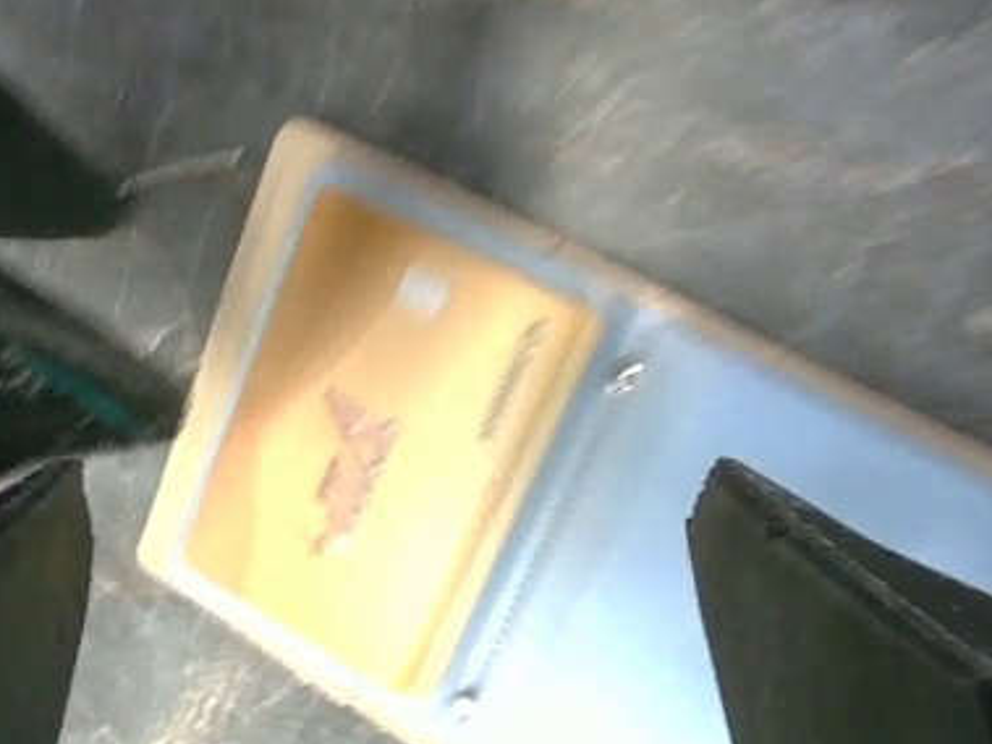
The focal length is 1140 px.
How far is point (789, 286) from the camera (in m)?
0.19
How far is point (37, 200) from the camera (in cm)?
22.6
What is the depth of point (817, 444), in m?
0.18
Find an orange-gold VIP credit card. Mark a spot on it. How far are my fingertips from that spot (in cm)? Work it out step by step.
Where the fingertips would meet: at (390, 482), depth ≈ 15.0 cm
Orange-gold VIP credit card: at (420, 352), depth ≈ 20.7 cm
Ahead = object depth - fingertip depth = 20.7 - 15.0 = 5.7 cm
Right of the fingertips ≈ 0.5 cm
Down from the fingertips ≈ -1.7 cm
Distance = √(ahead² + right² + down²) = √(5.7² + 0.5² + (-1.7)²) = 6.0 cm
